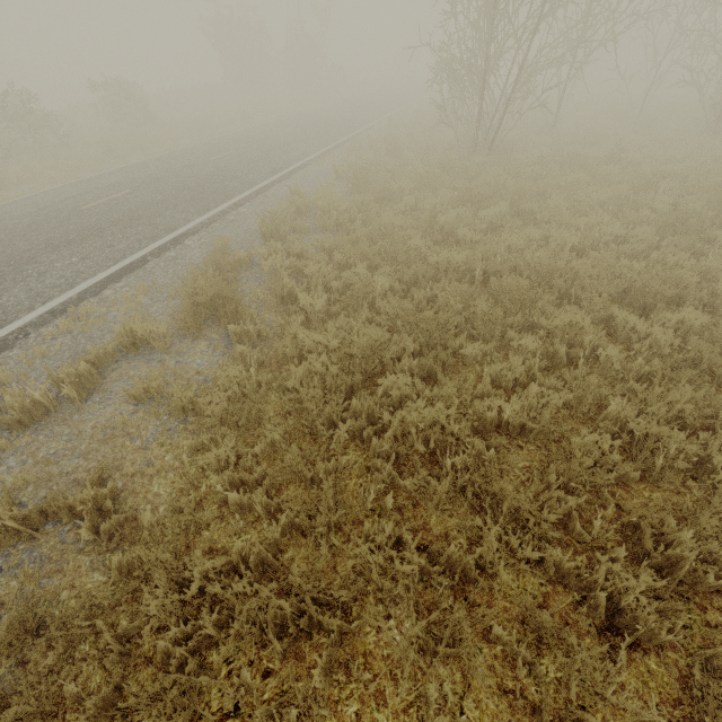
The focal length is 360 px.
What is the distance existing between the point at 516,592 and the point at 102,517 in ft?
12.3

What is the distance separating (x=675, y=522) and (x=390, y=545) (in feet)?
7.91

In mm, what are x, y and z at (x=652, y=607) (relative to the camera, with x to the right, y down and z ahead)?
(2057, 1739, 2547)

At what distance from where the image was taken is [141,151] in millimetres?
17438

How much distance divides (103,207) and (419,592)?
11.9 metres

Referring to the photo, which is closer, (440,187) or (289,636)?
(289,636)

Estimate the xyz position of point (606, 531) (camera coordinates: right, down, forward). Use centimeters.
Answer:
(219, 153, 323)

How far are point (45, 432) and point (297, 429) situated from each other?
2873mm

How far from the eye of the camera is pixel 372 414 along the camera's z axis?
13.6 feet

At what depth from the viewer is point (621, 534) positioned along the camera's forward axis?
3.15m

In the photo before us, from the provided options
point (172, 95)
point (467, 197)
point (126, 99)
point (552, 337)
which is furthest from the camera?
point (172, 95)

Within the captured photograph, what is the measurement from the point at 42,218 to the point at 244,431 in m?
9.76

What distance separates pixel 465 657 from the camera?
2.60m

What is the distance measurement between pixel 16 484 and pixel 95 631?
1780 mm

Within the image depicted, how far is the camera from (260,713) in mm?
2213

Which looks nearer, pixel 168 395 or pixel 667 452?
pixel 667 452

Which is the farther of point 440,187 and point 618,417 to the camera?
point 440,187

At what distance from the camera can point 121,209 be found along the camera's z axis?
9.64m

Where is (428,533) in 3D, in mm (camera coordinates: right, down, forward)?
(611, 1566, 3285)

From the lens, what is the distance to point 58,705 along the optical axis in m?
2.49

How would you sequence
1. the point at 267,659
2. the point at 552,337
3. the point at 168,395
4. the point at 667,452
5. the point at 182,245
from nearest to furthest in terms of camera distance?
the point at 267,659 < the point at 667,452 < the point at 168,395 < the point at 552,337 < the point at 182,245

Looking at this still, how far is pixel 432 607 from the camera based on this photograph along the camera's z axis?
2.84 meters
